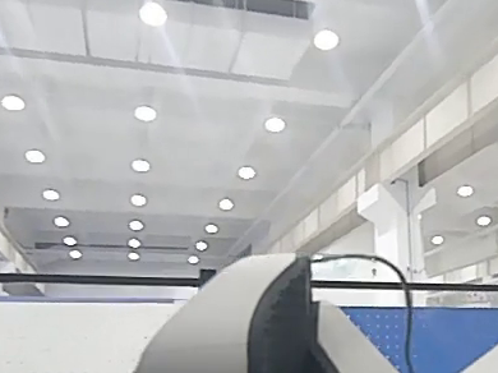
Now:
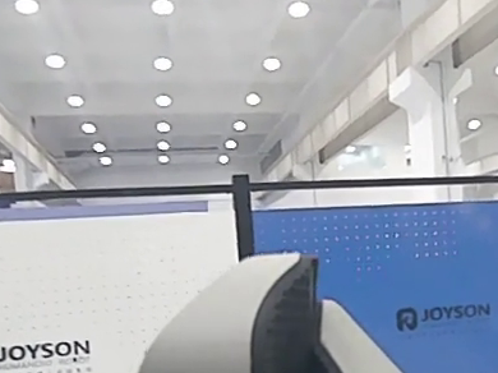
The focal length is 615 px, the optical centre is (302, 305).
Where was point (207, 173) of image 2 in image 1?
[176, 269]
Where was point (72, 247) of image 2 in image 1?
[31, 330]
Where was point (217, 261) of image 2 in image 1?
hidden
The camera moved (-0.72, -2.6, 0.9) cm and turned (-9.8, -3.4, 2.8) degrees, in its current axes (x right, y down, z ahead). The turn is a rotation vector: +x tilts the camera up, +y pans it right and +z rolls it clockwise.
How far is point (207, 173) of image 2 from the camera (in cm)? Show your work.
In image 1: (176, 269)
Lens distortion: small
Without the rotation = (176, 269) rotated by (9.8, 3.4, -2.8) degrees = (207, 168)
Disparity in y = 168 - 173 = -5 px, too small to triangulate
Depth ≈ 766.0 cm
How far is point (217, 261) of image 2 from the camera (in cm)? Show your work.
In image 1: hidden, so can't triangulate
Depth ≈ 211.4 cm
